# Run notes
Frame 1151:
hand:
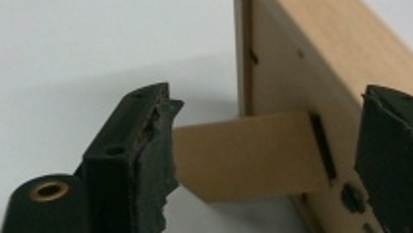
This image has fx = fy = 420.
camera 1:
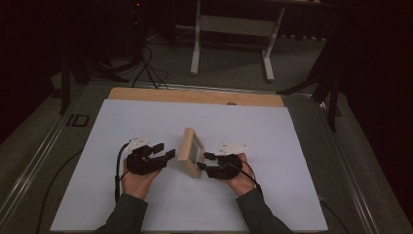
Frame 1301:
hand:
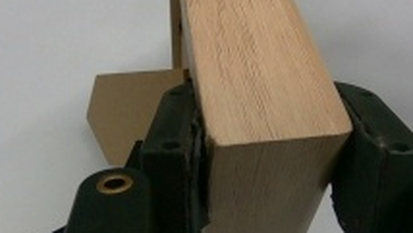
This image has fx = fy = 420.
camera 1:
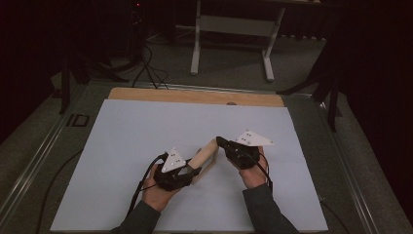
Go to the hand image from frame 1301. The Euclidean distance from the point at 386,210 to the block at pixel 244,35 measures 4 centimetres.
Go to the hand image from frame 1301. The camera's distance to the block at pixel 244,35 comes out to 8 centimetres.
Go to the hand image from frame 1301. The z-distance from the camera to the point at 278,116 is 7 centimetres.
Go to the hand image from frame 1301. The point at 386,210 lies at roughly 6 centimetres from the camera.
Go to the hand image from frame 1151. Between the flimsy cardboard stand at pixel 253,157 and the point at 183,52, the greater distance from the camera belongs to the point at 183,52.
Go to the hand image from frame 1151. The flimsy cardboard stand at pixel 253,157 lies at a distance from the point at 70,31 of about 15 centimetres.
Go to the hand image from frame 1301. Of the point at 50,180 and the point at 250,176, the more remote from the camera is the point at 50,180.
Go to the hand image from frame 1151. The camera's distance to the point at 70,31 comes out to 26 centimetres.
